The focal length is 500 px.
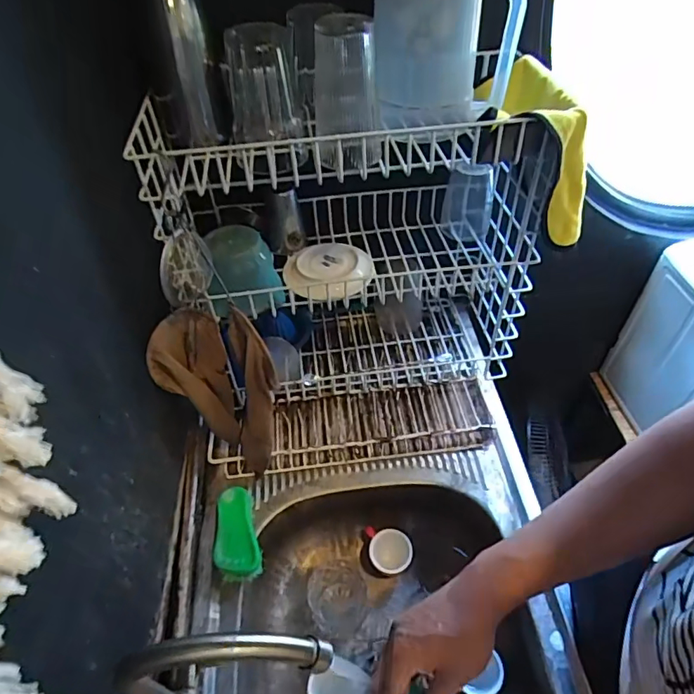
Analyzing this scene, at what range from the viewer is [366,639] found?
722mm

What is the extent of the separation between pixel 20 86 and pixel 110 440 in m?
0.471

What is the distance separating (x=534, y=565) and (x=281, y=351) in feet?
1.761

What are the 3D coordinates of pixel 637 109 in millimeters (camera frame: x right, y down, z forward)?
(625, -512, 1076)

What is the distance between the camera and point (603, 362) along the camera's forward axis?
3.982 feet

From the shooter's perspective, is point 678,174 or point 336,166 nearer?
point 336,166

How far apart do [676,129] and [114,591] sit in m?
1.402

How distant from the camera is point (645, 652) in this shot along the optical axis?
35.4cm

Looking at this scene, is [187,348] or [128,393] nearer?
[128,393]

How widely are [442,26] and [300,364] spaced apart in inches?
21.32

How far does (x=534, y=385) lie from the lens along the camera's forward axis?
1.284 m

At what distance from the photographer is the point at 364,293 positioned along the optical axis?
0.712 metres

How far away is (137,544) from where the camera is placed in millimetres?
521

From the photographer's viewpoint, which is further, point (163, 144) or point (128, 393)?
point (163, 144)

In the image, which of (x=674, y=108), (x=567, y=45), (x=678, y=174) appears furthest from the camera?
(x=678, y=174)

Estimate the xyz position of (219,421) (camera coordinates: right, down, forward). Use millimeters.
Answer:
(-180, 105, 706)

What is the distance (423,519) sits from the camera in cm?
75.6

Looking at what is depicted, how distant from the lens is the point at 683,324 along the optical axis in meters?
0.942

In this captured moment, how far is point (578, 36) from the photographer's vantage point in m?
0.822

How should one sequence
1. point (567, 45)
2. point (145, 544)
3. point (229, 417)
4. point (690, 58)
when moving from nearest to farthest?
point (145, 544), point (229, 417), point (567, 45), point (690, 58)

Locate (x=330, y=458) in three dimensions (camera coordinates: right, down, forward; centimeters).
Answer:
(-2.5, 17.1, 77.0)

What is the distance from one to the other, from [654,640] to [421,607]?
0.627 feet

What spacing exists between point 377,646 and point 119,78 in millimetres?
832
